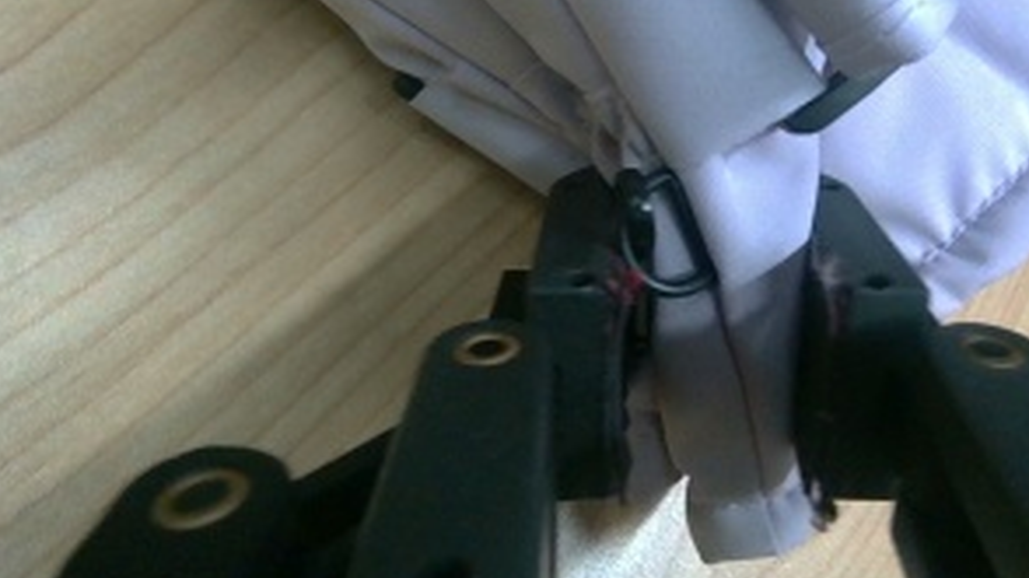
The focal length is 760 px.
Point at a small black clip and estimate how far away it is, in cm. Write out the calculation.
Location: (642, 183)
Endpoints: (631, 170), (682, 297)
Apparent span = sqrt((682 - 631)**2 + (297 - 170)**2) = 137 px
True span ~ 1.5 cm
Depth = focal length * true span / apparent span = 760 * 1.5 / 137 = 8.3 cm
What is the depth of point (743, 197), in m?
0.08
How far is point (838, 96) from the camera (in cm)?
7.5
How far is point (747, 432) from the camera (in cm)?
8.8
